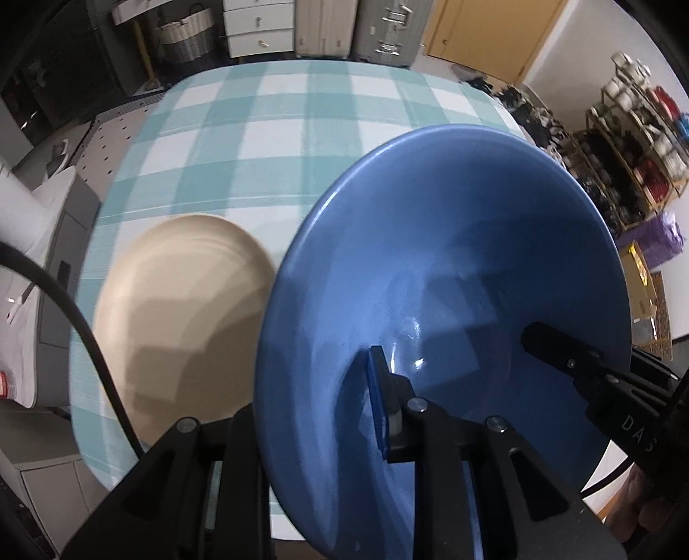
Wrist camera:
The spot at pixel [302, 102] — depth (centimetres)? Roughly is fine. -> 31 cm
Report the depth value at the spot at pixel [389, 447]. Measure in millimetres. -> 65 mm
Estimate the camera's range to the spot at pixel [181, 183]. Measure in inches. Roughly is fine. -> 10 in
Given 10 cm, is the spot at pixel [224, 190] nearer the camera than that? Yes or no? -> No
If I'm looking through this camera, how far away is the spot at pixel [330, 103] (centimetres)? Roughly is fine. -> 31 cm
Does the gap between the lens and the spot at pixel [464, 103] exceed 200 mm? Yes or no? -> Yes
